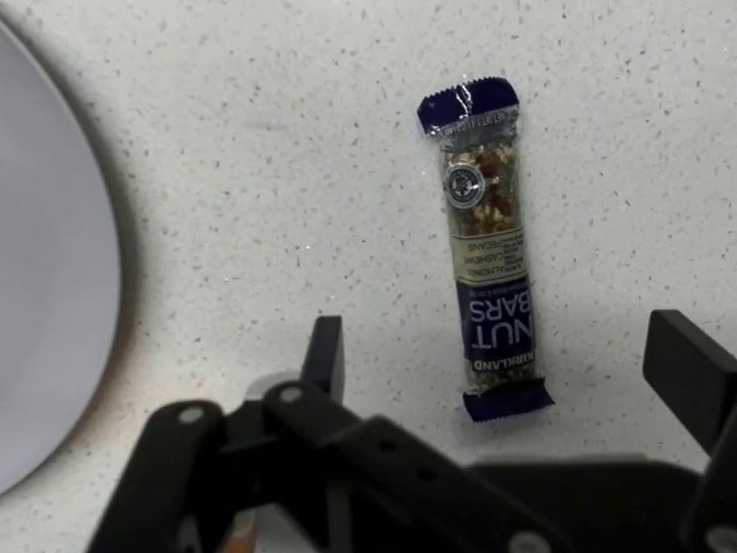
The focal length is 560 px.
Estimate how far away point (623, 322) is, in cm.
29.8
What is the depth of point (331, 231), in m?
0.27
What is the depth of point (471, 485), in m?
0.08
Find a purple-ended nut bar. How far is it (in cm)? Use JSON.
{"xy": [492, 255], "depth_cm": 26.0}
